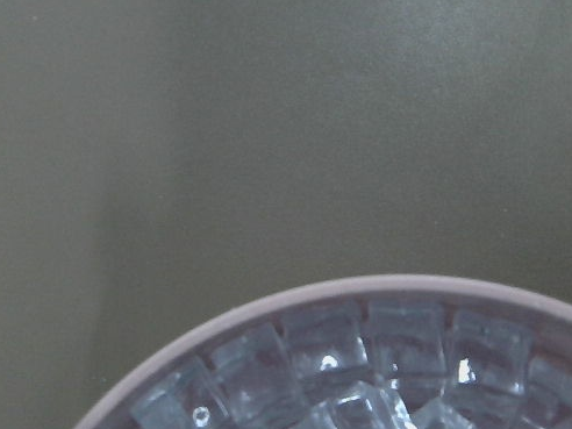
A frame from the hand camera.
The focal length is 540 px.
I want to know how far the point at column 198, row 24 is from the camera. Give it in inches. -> 9.0 inches
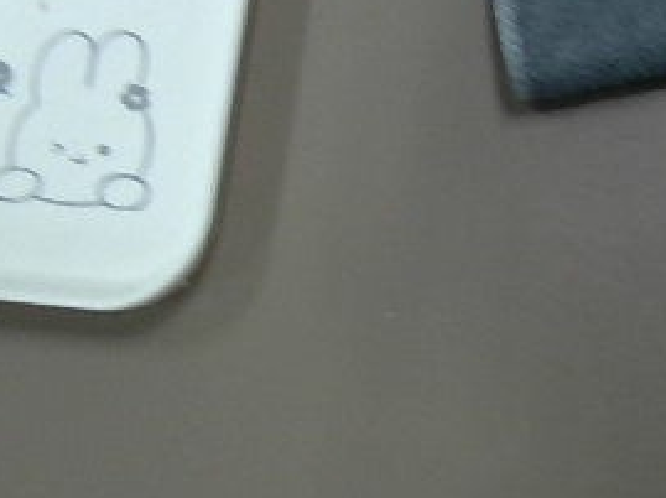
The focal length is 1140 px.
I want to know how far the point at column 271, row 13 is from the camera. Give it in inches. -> 15.7 inches
